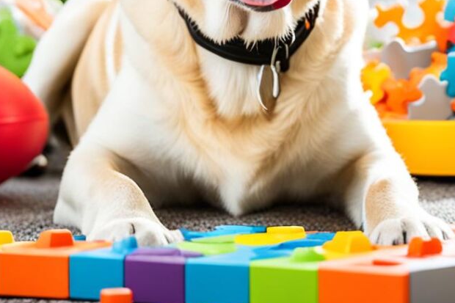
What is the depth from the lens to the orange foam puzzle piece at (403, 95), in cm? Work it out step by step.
Opposite edges: (383, 97), (420, 97)
Physical span parallel to the image plane ≈ 7.6 cm
Apparent span = 420 - 383 = 37 px
Focal length ≈ 1110 px
Distance = focal length * physical span / apparent span = 1110 * 7.6 / 37 = 228.0 cm
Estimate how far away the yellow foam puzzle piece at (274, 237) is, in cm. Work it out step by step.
Opposite edges: (234, 239), (305, 232)
Physical span parallel to the image plane ≈ 8.9 cm
Apparent span = sqrt((305 - 234)^2 + (239 - 232)^2) = 71 px
Distance = focal length * physical span / apparent span = 1110 * 8.9 / 71 = 139.1 cm
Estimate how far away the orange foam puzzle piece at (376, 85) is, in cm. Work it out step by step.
Opposite edges: (374, 60), (374, 106)
Physical span parallel to the image plane ≈ 9.6 cm
Apparent span = 106 - 60 = 46 px
Distance = focal length * physical span / apparent span = 1110 * 9.6 / 46 = 231.7 cm
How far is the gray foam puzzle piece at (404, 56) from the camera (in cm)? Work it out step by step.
Opposite edges: (380, 51), (435, 50)
Physical span parallel to the image plane ≈ 11.8 cm
Apparent span = sqrt((435 - 380)^2 + (51 - 50)^2) = 55 px
Distance = focal length * physical span / apparent span = 1110 * 11.8 / 55 = 238.1 cm
